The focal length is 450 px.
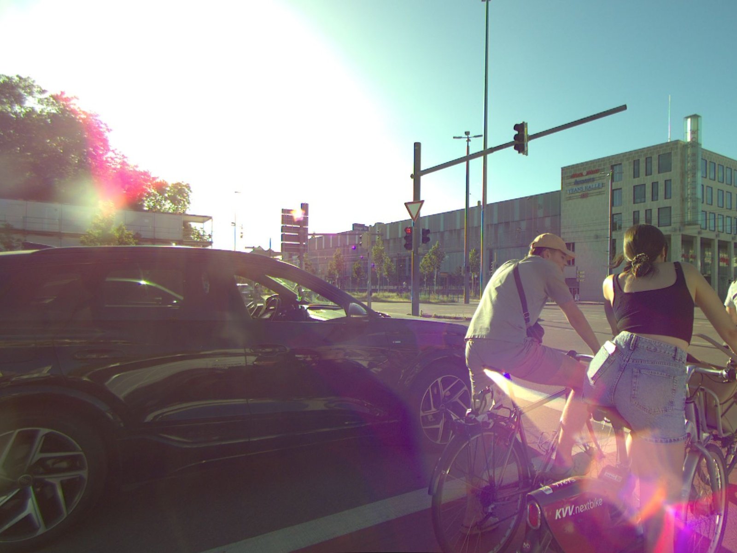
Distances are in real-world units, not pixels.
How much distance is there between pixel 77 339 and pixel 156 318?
16.9 inches

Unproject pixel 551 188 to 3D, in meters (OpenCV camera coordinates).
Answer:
(30.54, -14.03, 74.01)

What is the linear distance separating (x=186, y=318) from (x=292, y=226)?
30776 mm

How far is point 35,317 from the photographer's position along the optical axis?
263cm

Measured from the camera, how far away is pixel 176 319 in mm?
2976

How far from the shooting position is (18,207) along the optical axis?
134 ft

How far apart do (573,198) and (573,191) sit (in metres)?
1.15

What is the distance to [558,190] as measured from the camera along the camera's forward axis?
73.0 metres

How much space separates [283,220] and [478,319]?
31.5m

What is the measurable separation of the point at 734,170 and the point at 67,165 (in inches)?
3687

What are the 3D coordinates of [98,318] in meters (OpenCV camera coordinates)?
(-1.58, 0.24, 2.77)

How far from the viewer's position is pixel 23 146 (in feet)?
155

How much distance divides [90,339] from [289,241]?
3086 cm

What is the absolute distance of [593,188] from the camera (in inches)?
2657

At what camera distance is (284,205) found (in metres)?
33.2

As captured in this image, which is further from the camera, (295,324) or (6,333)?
(295,324)

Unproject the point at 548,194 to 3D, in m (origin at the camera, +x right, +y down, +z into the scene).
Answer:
(30.25, -13.18, 74.60)

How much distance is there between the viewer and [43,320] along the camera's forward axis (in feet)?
8.76

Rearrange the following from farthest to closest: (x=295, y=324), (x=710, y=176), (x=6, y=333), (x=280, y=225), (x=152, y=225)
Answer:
1. (x=710, y=176)
2. (x=152, y=225)
3. (x=280, y=225)
4. (x=295, y=324)
5. (x=6, y=333)

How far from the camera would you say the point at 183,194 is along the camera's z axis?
65751 millimetres

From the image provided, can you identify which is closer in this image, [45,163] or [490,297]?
[490,297]

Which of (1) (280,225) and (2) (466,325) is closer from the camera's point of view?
(2) (466,325)

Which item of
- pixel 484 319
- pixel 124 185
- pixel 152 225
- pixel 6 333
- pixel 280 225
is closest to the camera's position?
pixel 484 319
